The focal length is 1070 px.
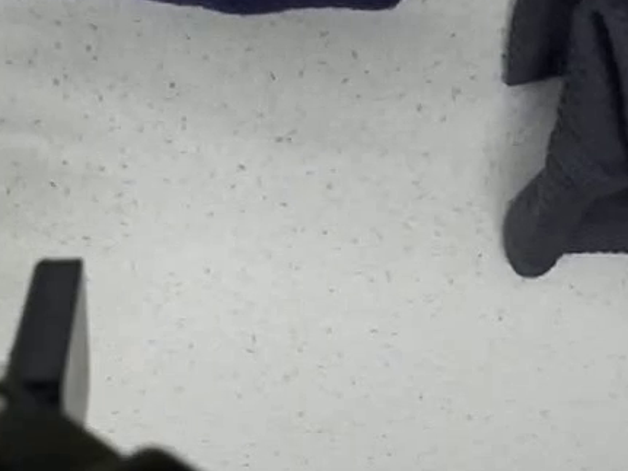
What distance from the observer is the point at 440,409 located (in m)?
0.53

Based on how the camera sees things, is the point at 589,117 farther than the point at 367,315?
No

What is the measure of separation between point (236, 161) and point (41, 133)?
0.259 feet

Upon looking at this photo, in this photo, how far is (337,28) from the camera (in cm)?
39.9

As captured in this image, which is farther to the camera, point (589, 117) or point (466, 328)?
point (466, 328)

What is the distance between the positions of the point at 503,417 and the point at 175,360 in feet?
0.53

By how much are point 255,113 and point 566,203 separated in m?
0.12

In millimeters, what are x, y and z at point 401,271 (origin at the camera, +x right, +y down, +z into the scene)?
(36, 15, 472)

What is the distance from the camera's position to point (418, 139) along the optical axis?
43.1 centimetres

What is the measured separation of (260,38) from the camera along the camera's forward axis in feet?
1.31

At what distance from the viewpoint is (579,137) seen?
404 millimetres

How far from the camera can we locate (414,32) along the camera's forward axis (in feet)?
1.32

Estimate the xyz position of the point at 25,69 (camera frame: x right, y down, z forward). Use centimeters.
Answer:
(-11.0, -6.3, 39.5)

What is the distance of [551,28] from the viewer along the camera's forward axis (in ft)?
1.30

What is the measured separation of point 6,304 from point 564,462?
28.6 centimetres

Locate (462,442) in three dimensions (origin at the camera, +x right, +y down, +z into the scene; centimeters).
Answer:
(7.1, 10.1, 54.1)

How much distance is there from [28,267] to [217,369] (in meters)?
0.10

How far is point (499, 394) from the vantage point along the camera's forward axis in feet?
1.71

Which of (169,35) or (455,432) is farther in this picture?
(455,432)

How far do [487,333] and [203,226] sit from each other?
0.14 meters

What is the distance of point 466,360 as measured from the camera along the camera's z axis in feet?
1.66
